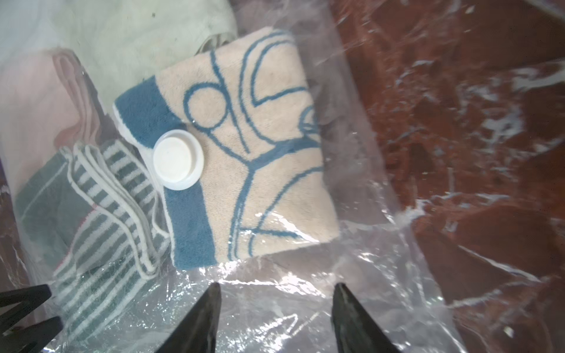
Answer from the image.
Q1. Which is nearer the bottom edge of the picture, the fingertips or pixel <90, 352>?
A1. Pixel <90, 352> is closer to the bottom edge than the fingertips.

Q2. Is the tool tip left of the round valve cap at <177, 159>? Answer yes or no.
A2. No

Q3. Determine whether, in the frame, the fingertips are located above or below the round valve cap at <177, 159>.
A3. The fingertips appear below the round valve cap at <177, 159> in the frame.

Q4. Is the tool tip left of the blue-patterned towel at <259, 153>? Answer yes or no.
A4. No

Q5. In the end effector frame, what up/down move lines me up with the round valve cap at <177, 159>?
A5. Jog 3.0 centimeters up.

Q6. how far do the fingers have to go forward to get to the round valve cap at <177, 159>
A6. About 8.2 centimeters, forward only.

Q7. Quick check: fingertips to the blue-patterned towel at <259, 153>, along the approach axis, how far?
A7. Close to 8.6 centimeters.

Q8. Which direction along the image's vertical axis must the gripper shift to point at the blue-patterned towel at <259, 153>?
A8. Head up to aim at the blue-patterned towel at <259, 153>.

